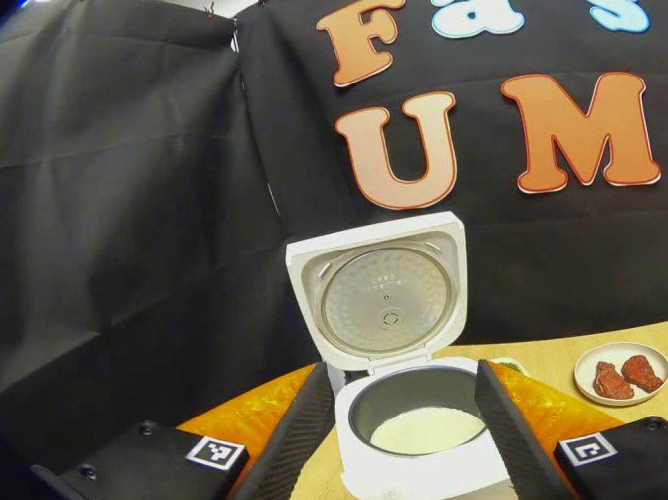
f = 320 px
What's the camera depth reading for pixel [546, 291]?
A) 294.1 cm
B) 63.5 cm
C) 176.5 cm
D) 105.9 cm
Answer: B
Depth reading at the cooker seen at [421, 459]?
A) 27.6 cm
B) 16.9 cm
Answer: A
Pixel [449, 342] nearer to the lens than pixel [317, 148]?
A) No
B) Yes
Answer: B
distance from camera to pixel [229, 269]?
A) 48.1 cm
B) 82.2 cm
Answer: B
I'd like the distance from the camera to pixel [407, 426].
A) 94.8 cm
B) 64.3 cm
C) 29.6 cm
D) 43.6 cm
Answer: D
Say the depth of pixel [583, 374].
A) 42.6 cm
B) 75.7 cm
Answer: A
